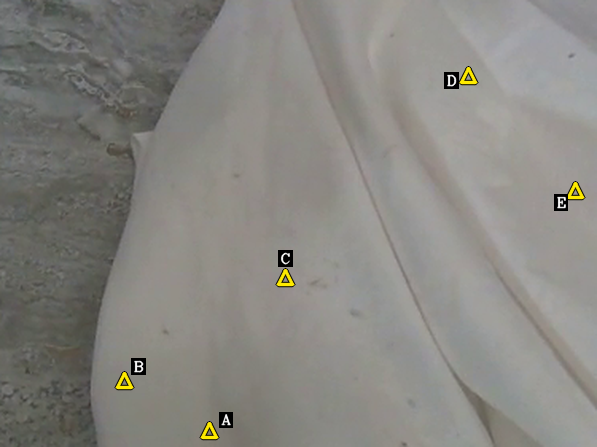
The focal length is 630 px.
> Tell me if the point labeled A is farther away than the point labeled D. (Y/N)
N.
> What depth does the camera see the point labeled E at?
230 millimetres.
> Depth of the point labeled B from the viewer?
178 millimetres.
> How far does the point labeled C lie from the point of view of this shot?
191 millimetres.
